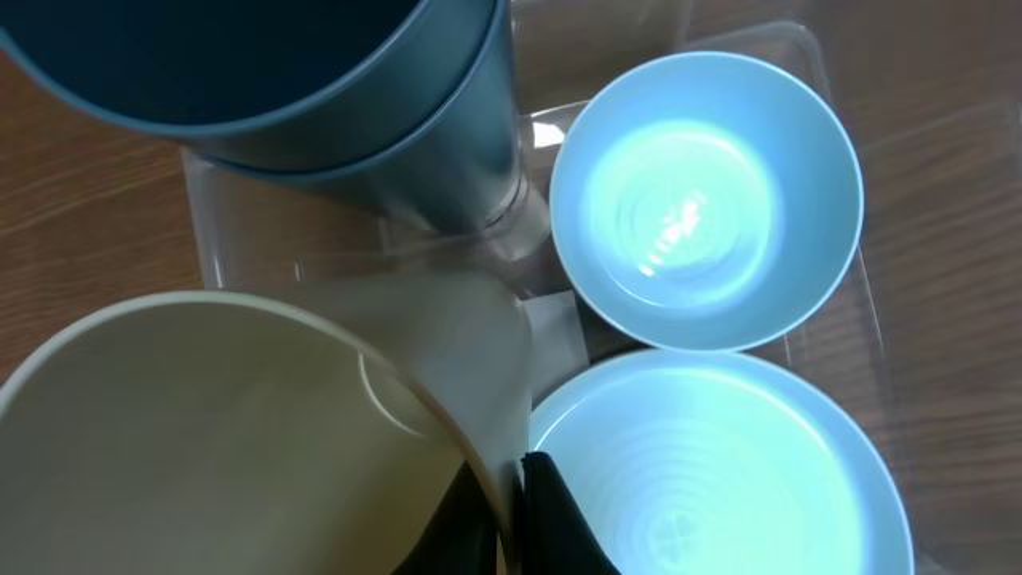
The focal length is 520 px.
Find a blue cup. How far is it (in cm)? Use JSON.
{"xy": [708, 182], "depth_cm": 24.4}
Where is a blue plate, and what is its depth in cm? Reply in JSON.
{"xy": [725, 473], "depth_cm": 25.0}
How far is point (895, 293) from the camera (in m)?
0.262
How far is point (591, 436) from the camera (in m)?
0.255
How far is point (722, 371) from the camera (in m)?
0.242
